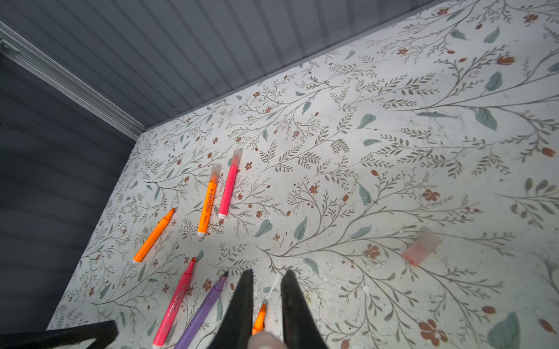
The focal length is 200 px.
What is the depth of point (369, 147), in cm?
28.5
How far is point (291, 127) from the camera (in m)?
0.38
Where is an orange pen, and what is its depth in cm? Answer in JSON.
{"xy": [164, 222], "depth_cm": 40.8}
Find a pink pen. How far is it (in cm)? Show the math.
Location: (228, 192)
Opposite edges: (221, 218), (239, 148)
Size in pixels = √((239 − 221)² + (218 − 148)²) = 72 px
Actual size ≈ 13.5 cm
Distance = focal length × actual size ÷ size in pixels = 200 × 13.5 ÷ 72 = 37.5 cm
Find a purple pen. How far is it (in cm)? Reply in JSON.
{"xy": [196, 321], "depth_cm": 27.6}
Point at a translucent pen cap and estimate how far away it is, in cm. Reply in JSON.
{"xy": [237, 151], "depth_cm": 40.1}
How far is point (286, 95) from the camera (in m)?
0.43
